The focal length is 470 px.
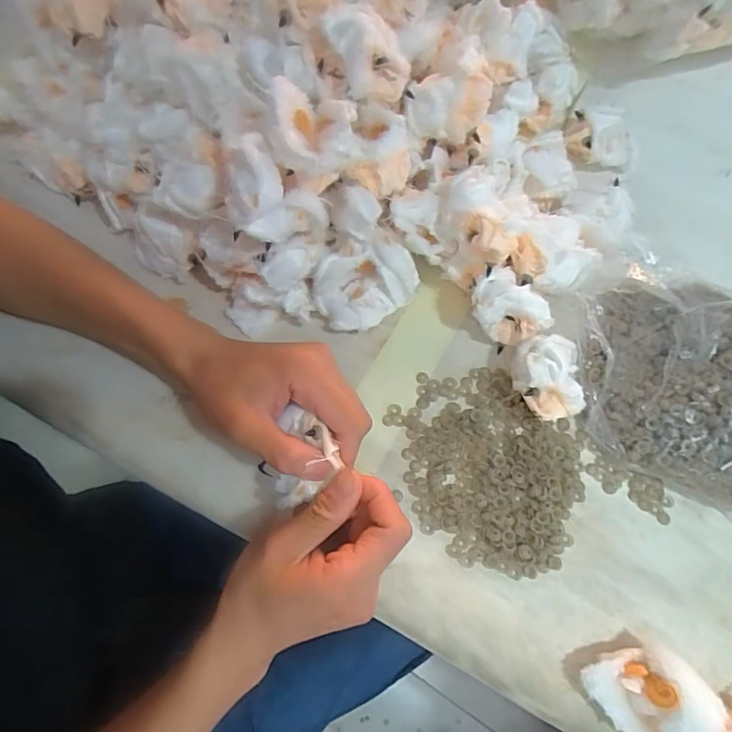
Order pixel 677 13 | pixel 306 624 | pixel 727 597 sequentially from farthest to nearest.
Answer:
pixel 677 13 > pixel 727 597 > pixel 306 624

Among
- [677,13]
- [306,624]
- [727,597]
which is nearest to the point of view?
[306,624]

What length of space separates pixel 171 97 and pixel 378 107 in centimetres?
15.4

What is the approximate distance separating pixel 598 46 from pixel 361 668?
2.016 feet

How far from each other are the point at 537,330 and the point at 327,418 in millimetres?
170

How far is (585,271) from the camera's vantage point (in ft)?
1.117

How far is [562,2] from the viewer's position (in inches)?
16.37

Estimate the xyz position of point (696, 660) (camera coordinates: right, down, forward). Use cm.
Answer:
(21.2, 18.9, 29.8)

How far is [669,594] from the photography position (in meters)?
0.309

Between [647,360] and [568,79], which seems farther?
[568,79]

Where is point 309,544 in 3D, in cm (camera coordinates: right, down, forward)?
(-3.2, 10.0, 26.1)

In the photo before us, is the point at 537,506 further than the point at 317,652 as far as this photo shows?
No

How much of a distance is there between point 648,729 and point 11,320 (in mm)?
512

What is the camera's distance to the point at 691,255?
0.393 metres

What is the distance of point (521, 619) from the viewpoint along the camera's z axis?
30.7 cm

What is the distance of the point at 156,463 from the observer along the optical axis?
1.096ft

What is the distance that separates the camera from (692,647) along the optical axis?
300mm

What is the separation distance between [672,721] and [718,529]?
129 millimetres

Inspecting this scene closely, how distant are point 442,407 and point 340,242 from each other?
15.0 cm

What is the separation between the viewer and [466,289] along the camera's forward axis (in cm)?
37.3

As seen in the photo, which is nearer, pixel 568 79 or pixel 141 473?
pixel 141 473

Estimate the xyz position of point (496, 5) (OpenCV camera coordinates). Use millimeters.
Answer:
(91, -253, 327)

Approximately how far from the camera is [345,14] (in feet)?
0.951
